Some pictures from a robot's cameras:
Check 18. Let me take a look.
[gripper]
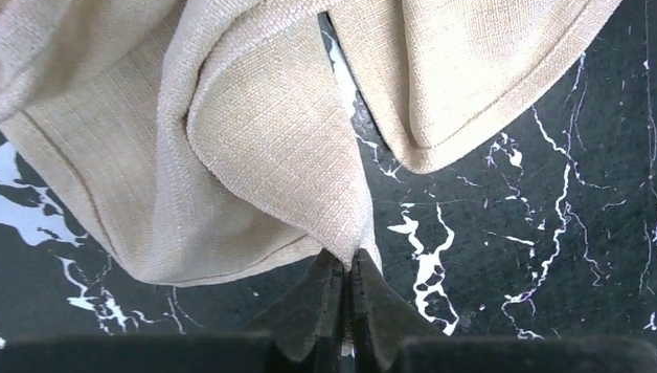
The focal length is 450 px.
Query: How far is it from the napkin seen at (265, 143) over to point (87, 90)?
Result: ~6.4 cm
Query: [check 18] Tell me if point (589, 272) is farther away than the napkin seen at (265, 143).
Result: Yes
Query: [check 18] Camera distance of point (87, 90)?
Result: ~15.1 cm
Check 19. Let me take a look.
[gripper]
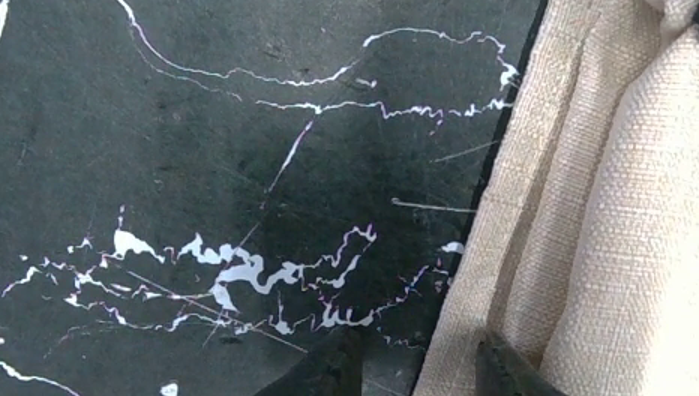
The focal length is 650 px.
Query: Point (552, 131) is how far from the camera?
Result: ~13.3 cm
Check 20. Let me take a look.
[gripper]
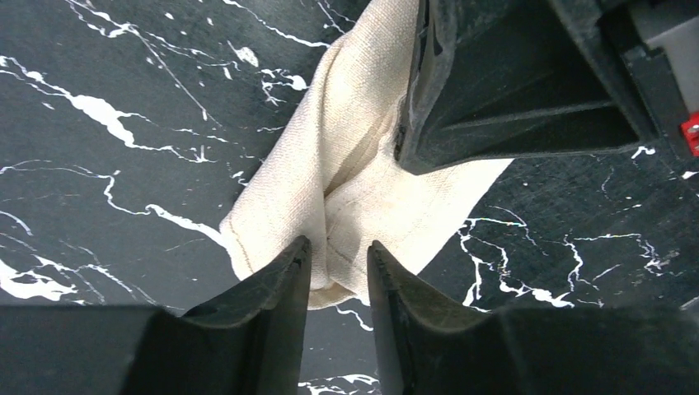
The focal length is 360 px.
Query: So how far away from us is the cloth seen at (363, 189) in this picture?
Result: ~15.4 cm
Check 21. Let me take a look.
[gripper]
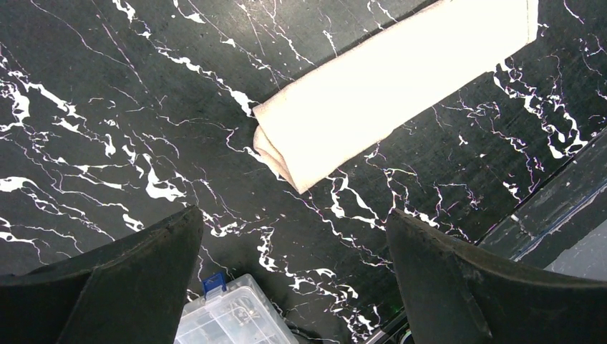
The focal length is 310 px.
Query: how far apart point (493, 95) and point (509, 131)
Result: ~5.1 cm
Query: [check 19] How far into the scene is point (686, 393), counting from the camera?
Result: ~13.9 cm
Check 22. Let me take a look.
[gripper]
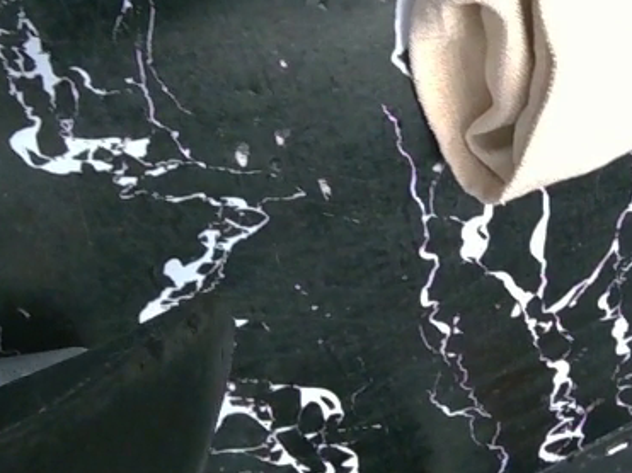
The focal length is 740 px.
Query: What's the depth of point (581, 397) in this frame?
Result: ~34.9 cm
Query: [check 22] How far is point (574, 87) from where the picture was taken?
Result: ~18.8 cm
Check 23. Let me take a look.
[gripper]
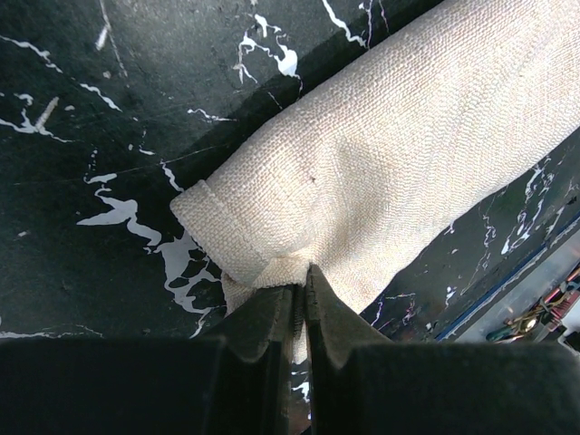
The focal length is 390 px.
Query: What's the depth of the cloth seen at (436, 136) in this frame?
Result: ~11.3 cm
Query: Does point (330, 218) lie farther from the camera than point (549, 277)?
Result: No
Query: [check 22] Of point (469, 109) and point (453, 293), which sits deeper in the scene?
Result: Point (453, 293)
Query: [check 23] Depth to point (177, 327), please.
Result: ~13.9 cm
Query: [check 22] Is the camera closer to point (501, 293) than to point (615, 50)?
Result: No
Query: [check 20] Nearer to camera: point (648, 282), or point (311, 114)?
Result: Point (311, 114)
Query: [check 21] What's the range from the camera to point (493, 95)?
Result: ~33.0 cm
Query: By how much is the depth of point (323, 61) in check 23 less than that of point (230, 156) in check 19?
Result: 3.6 cm
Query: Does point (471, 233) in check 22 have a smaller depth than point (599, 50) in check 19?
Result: No
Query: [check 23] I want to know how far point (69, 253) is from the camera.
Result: ~9.7 cm
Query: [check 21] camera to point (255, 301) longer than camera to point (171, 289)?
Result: Yes
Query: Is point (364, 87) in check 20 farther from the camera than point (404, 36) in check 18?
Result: No
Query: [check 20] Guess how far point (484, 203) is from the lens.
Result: ~18.3 cm
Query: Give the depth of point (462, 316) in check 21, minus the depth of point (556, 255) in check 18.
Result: -14.2 cm
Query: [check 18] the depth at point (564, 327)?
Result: ~24.6 cm
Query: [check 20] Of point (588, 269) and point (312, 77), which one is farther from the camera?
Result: Point (588, 269)
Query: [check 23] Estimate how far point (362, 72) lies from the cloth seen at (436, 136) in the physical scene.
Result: ~3.1 cm
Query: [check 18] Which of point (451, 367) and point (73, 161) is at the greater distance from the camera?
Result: Point (73, 161)
